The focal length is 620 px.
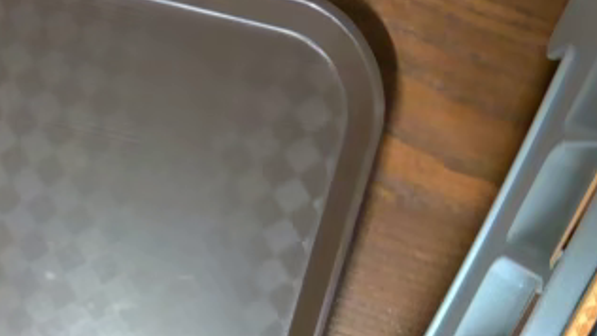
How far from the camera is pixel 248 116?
0.26 metres

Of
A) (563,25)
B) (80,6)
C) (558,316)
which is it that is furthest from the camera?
(80,6)

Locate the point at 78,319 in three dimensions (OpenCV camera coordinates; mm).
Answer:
(-99, 68, 265)

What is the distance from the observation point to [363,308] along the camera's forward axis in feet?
0.85

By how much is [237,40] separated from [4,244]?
0.453 feet

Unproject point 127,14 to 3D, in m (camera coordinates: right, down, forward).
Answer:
(-0.073, -0.065, 0.262)

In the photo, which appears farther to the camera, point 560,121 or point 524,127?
point 524,127

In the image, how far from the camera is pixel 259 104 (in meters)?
0.26

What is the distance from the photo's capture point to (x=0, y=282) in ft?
0.88

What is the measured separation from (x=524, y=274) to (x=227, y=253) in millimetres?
123

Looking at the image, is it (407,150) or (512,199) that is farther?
(407,150)

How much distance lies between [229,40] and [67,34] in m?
0.07

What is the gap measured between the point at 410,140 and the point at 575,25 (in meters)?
0.07

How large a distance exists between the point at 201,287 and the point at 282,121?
79mm

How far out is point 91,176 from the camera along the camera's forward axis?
264mm

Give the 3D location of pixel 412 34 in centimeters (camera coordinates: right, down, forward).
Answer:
(4.6, -5.4, 25.8)

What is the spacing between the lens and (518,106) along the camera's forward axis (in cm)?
25.5

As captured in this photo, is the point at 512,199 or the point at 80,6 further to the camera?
the point at 80,6

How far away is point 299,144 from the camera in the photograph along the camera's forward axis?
25.7 centimetres

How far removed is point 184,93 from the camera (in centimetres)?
26.1

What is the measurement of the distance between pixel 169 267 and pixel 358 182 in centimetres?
8.9

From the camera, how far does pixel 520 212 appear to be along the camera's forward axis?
0.20 meters

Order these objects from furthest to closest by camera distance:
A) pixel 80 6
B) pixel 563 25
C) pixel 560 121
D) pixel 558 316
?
pixel 80 6
pixel 563 25
pixel 560 121
pixel 558 316
